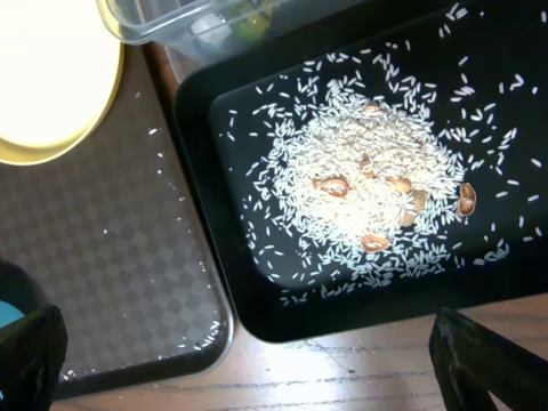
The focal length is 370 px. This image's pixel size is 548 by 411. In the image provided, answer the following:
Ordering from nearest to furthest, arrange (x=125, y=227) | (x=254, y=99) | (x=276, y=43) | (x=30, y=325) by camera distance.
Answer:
(x=30, y=325), (x=276, y=43), (x=254, y=99), (x=125, y=227)

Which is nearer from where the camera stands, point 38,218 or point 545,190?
point 545,190

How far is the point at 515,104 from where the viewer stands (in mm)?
240

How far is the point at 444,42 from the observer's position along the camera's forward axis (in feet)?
0.79

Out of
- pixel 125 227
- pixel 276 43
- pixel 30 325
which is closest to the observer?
pixel 30 325

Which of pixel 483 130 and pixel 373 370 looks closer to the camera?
pixel 483 130

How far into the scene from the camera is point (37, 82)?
0.29m

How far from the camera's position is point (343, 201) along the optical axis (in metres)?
0.26

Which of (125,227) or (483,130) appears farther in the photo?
(125,227)

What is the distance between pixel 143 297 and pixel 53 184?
0.410 feet

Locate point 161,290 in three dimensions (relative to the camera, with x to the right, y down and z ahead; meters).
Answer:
(-0.093, 0.070, 0.298)

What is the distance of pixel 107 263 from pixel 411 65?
0.902 ft

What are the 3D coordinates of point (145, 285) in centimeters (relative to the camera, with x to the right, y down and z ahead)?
(-10.7, 6.7, 30.0)

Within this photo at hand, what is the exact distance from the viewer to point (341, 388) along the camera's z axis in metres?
0.28

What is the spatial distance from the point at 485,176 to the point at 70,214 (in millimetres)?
316

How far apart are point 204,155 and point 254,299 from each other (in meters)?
0.11

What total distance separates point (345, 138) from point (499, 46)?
0.11 metres

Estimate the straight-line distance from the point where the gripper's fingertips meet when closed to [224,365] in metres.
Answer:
0.23

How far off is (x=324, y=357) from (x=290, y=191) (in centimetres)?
12.9

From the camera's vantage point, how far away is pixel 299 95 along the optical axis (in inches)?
10.27

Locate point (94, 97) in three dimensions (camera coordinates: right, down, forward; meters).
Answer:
(-0.145, -0.087, 0.285)

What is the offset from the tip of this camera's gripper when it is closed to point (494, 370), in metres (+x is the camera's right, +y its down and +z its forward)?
(0.051, -0.002, -0.019)

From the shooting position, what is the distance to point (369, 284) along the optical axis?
0.27 metres

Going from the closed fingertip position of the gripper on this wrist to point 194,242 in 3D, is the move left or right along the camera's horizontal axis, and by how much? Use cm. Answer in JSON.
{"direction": "left", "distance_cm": 5.4}

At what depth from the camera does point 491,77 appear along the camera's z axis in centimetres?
24.0

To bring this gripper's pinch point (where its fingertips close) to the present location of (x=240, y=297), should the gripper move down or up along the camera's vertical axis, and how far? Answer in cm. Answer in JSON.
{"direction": "down", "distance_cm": 3.0}

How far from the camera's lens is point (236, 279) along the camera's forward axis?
10.46 inches
